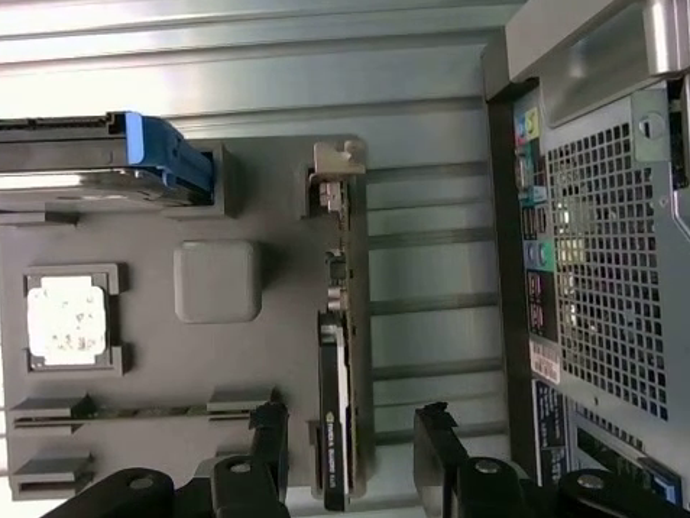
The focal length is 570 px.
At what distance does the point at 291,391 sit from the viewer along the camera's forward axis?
33.8 centimetres

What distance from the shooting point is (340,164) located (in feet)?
0.712

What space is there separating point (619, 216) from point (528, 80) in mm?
96

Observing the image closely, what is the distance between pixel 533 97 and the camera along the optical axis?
30.0 cm

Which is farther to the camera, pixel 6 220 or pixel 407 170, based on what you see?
pixel 407 170

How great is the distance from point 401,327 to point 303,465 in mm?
100

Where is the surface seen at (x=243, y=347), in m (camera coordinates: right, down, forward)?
(-0.060, 0.052, 0.335)

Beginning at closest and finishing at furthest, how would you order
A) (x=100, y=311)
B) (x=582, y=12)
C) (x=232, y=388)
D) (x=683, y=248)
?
(x=683, y=248), (x=582, y=12), (x=100, y=311), (x=232, y=388)

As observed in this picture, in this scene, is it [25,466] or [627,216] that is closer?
[627,216]

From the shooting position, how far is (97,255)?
0.327 metres

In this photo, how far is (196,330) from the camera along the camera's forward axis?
0.333 m

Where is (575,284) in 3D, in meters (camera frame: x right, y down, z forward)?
(0.108, 0.012, 0.273)

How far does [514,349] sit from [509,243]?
0.061 metres

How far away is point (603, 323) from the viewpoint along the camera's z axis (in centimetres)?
24.9

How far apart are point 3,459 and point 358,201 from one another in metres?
0.265

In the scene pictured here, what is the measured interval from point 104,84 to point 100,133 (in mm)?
177

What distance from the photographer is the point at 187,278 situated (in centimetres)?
19.4

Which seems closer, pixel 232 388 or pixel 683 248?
pixel 683 248

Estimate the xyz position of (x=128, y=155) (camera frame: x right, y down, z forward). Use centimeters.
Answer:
(-6.8, -3.2, 17.5)

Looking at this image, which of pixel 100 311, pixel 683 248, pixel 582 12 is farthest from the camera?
pixel 100 311

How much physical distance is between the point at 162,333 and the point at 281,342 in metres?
0.070

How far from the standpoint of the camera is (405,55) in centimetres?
34.0

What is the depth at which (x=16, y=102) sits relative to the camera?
0.331 m
